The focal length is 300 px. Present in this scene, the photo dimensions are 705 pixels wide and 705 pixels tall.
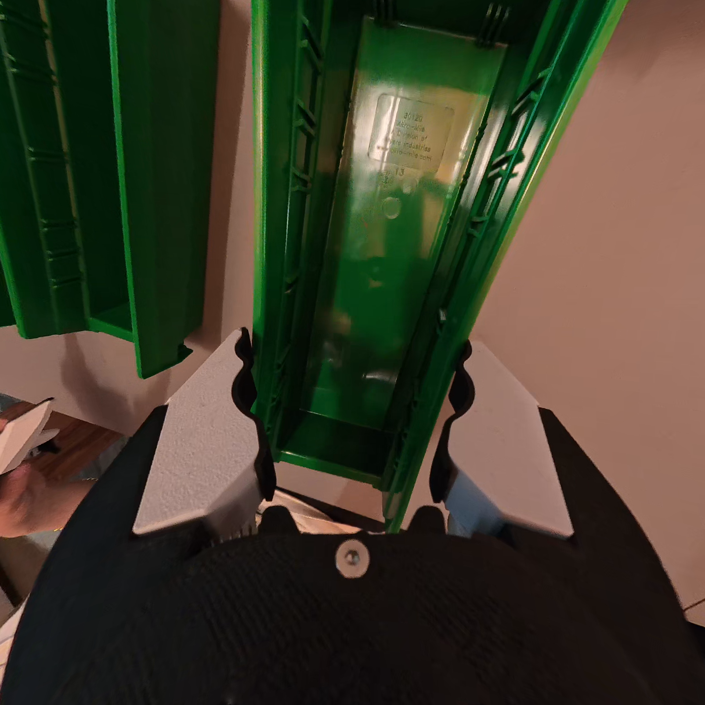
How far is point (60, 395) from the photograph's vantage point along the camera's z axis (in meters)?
0.417

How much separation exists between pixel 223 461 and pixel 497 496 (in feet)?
0.203

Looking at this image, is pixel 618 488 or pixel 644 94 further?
pixel 618 488

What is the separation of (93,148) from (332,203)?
0.215m

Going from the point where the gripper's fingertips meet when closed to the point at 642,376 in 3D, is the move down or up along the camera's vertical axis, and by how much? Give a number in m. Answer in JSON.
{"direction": "down", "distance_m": 0.037}

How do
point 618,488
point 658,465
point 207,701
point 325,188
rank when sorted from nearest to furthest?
1. point 207,701
2. point 325,188
3. point 658,465
4. point 618,488

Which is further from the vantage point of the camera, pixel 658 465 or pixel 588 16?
pixel 658 465

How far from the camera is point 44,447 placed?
31.9 centimetres

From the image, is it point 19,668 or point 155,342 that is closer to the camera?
point 19,668

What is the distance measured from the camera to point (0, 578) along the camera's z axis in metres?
2.976

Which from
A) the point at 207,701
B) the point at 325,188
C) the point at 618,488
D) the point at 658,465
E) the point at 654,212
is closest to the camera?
the point at 207,701

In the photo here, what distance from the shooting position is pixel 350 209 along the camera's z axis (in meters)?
0.170

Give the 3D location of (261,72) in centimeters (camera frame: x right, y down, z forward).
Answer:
(-2.9, -8.9, 9.4)

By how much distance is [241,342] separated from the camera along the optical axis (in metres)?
0.115

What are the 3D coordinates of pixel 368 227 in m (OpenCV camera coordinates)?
(0.009, -0.073, 0.173)

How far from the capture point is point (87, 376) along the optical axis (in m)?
0.393

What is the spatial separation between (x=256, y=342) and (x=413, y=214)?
0.367 feet

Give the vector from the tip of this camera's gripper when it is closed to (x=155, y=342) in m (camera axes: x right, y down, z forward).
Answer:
(-0.163, 0.006, 0.092)

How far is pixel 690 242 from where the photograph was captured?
0.226 m

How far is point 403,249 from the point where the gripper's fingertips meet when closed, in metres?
0.060

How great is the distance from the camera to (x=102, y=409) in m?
0.418

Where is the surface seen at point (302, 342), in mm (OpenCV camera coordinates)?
(-32, -6, 191)

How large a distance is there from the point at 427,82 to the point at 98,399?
510 millimetres

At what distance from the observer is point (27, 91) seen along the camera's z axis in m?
0.186

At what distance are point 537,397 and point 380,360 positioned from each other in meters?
0.203

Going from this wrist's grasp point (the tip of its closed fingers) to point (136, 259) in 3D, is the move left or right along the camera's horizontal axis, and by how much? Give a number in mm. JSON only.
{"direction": "left", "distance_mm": 145}

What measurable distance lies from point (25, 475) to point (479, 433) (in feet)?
1.305
